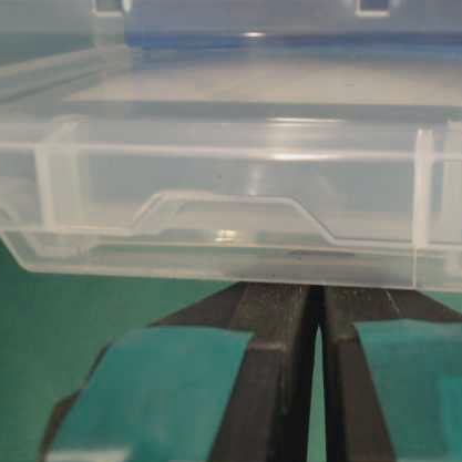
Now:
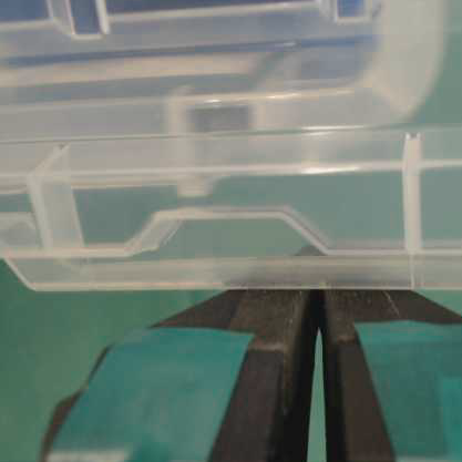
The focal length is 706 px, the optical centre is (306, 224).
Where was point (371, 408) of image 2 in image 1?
on the gripper
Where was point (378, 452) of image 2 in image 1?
on the gripper
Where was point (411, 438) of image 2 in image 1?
on the gripper
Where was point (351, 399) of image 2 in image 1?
on the gripper
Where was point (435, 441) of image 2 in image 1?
on the gripper
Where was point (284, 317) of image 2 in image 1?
on the gripper
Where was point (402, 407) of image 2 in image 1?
on the gripper
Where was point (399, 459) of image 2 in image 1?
on the gripper
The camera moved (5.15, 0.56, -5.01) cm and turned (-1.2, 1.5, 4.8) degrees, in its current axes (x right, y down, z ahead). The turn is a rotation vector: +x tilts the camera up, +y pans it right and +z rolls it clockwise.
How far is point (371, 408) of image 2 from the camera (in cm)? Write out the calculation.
Match in image 1: it moves with the camera, so can't triangulate
Estimated depth ~ 7.4 cm
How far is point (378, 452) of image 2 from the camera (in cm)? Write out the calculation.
Match in image 1: it moves with the camera, so can't triangulate
Estimated depth ~ 6.7 cm
